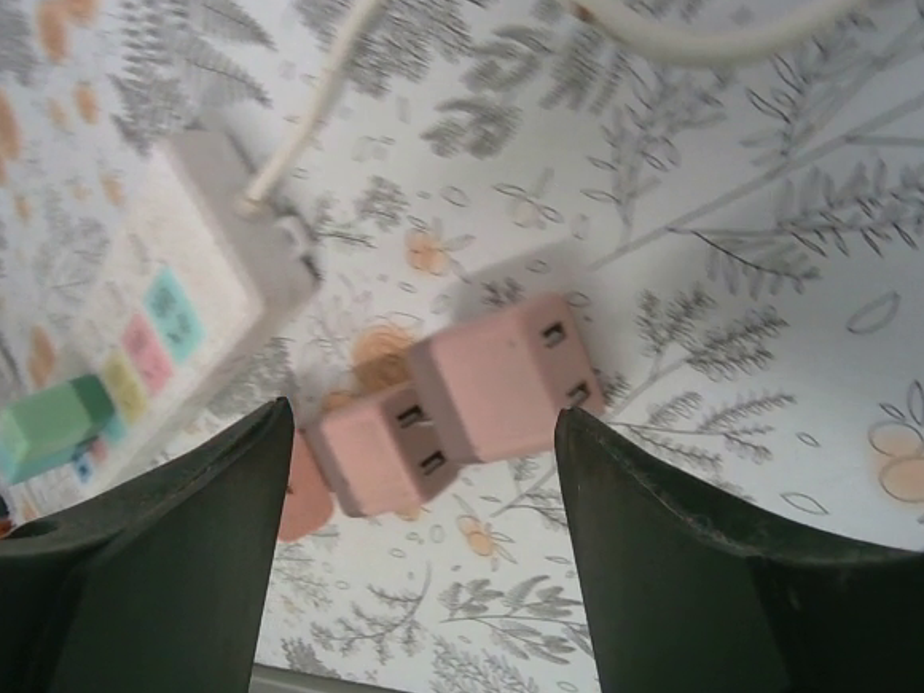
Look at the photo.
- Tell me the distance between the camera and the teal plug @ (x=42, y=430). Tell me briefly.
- 12.3 inches, roughly.
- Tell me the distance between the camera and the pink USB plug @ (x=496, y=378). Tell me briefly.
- 6.7 inches, roughly.
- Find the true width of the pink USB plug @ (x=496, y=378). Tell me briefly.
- About 1.9 inches.
